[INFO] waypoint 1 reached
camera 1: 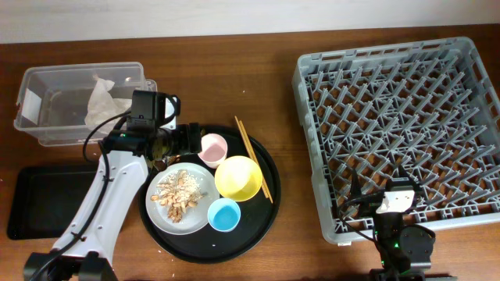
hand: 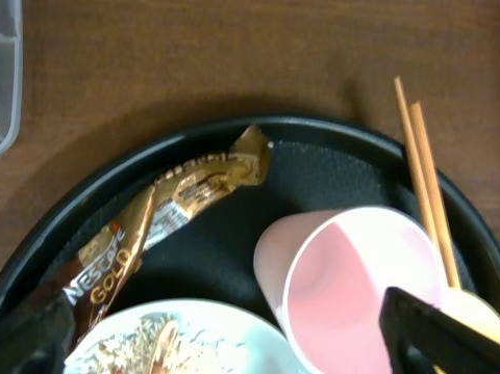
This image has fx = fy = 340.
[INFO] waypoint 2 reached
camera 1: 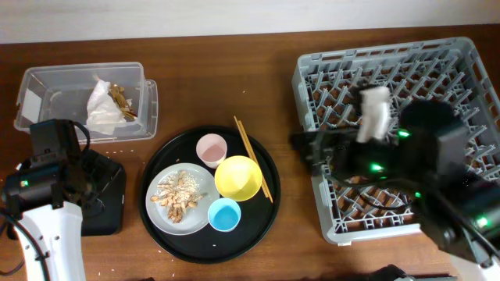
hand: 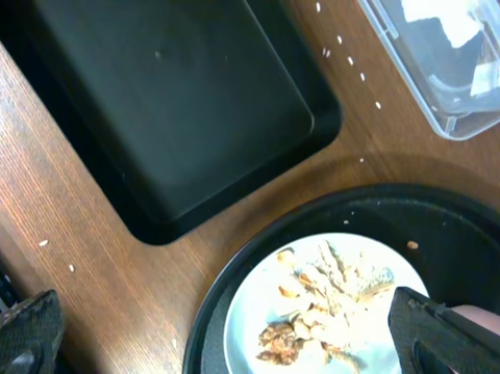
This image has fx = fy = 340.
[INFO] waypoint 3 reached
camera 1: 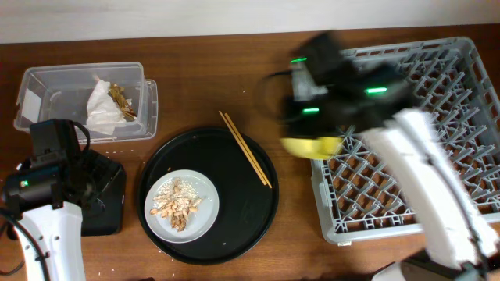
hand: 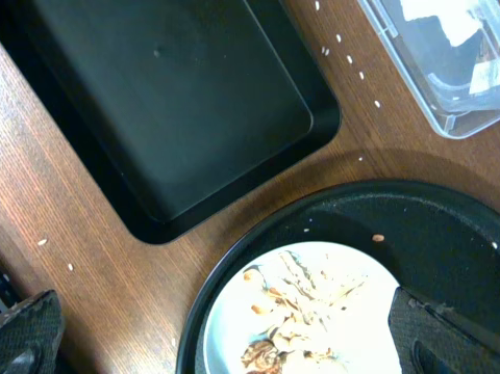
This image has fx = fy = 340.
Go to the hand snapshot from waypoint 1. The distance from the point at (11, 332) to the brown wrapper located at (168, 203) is 5.1 in.
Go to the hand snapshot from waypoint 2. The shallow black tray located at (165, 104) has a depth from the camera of 11.1 in.
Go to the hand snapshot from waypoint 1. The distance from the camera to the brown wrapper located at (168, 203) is 7.6 in.
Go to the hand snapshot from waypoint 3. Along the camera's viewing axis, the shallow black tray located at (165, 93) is 11.1 in out.
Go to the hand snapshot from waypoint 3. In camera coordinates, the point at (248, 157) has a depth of 11.7 in.
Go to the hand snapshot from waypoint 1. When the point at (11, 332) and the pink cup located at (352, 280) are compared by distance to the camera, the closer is the point at (11, 332).
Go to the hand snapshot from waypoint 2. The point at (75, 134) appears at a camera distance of 10.5 in.
